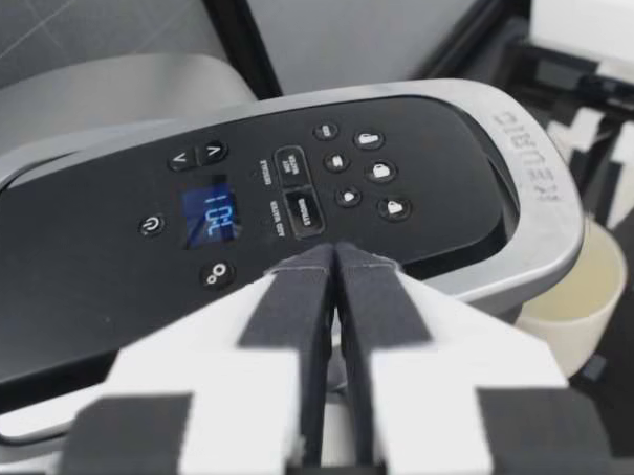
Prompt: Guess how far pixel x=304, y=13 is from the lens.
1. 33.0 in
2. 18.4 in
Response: 2. 18.4 in

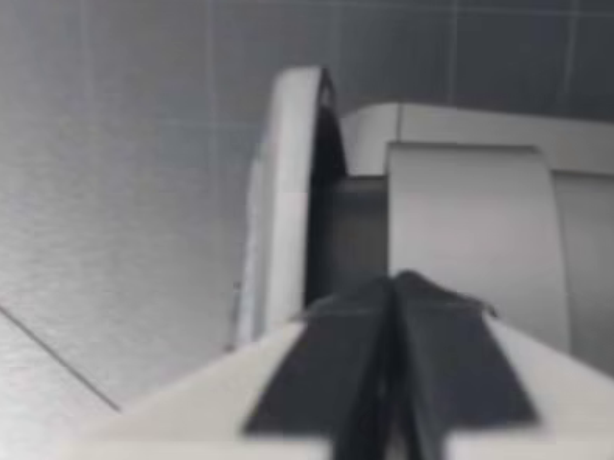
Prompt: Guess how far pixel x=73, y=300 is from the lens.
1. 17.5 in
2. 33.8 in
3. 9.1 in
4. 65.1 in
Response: 1. 17.5 in

